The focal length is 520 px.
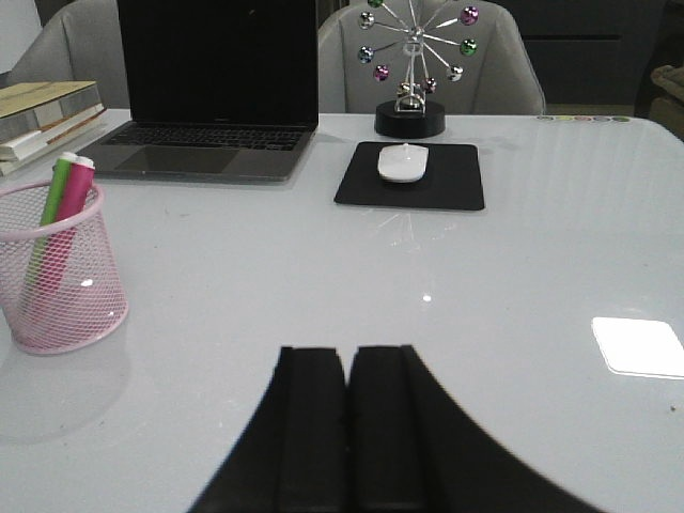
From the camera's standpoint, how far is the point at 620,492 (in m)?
0.28

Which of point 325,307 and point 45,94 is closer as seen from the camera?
point 325,307

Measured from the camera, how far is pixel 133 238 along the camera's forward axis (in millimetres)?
522

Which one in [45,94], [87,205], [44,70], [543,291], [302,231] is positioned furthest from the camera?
[44,70]

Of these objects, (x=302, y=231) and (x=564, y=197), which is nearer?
(x=302, y=231)

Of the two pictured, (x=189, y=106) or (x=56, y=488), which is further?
(x=189, y=106)

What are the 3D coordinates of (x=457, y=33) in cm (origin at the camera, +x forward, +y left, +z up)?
(96.7, -21.8, 38.4)

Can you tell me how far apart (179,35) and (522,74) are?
56.0 centimetres

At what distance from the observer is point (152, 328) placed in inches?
15.75

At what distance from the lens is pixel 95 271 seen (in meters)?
0.37

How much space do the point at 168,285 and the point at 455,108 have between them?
72.2cm

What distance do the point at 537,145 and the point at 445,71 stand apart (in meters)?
0.32

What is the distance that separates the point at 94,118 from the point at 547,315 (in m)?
0.74

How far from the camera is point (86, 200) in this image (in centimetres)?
39.3

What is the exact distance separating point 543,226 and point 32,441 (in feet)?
1.50

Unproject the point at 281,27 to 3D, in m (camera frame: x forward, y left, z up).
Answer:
(0.762, 0.082, 0.313)

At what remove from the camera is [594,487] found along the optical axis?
27.8 centimetres

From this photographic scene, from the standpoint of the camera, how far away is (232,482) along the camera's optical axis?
72mm

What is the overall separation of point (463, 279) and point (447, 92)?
0.64 meters

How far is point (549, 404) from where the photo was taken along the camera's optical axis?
32.7 centimetres

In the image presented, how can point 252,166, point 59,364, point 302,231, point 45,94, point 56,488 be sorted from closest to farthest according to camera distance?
point 56,488 → point 59,364 → point 302,231 → point 252,166 → point 45,94

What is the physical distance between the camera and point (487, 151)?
714 millimetres

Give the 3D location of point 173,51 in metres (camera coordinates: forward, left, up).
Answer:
(0.796, 0.248, 0.289)
